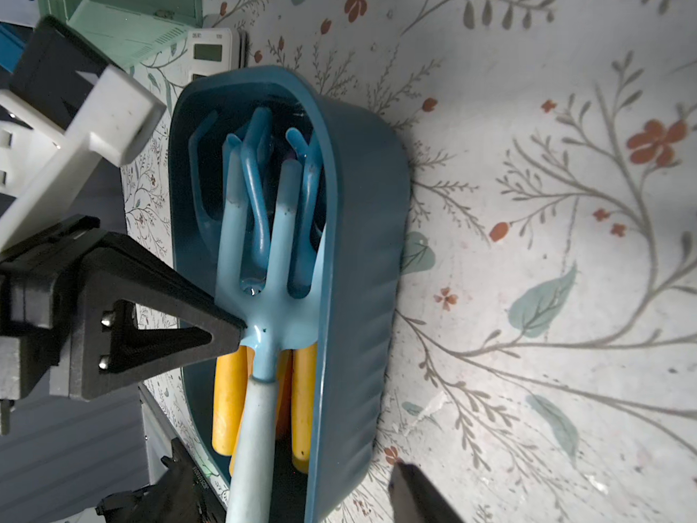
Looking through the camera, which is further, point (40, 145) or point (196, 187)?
point (196, 187)

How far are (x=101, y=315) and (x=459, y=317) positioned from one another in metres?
0.162

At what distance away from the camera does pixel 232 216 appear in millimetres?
177

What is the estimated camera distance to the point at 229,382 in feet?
0.642

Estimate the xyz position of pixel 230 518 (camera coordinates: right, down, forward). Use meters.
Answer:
(-0.065, 0.131, 0.184)

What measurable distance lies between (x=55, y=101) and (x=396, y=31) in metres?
0.156

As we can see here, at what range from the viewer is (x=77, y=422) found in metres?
0.599

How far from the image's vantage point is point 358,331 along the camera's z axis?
0.540 ft

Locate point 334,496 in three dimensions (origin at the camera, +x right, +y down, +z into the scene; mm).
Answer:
(-9, 114, 183)

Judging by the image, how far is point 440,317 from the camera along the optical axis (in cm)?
18.6

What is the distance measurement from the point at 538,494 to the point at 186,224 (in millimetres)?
240

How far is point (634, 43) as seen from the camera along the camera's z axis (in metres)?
0.129

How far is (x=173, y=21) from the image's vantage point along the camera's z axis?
290 mm

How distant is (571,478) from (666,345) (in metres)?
0.062

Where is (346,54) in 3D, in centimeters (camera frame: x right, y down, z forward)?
(-0.3, -10.5, 20.5)

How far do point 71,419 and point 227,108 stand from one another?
0.687 metres

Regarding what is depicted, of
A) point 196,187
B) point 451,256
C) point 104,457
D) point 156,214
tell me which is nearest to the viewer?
point 451,256

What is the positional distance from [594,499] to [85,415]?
770 mm

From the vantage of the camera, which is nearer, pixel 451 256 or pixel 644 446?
pixel 644 446

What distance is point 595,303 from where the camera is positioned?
0.144 m

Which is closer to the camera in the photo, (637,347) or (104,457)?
(637,347)

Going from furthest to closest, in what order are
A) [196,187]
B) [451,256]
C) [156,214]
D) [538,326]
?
[156,214]
[196,187]
[451,256]
[538,326]

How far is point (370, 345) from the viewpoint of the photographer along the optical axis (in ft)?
0.586
